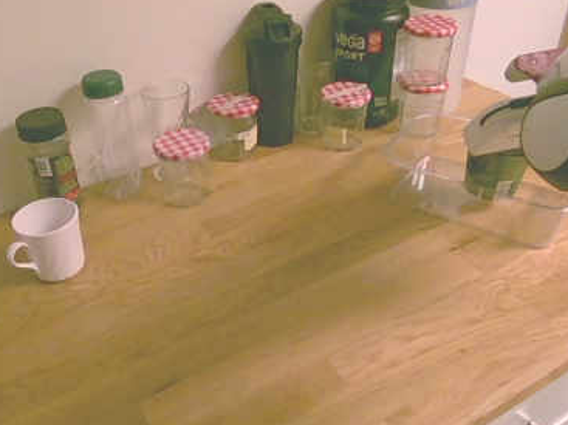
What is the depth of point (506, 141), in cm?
69.9
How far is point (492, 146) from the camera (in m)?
0.70
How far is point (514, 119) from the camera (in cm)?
66.2
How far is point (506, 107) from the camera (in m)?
0.65
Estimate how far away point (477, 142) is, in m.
0.70
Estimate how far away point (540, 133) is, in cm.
53.6
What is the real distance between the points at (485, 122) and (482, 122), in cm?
0.5
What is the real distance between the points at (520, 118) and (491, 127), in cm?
3.1
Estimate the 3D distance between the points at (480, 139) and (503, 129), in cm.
3.4
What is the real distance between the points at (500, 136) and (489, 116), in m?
0.03
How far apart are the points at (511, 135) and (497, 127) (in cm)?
3.3
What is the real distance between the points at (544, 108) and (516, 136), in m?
0.17
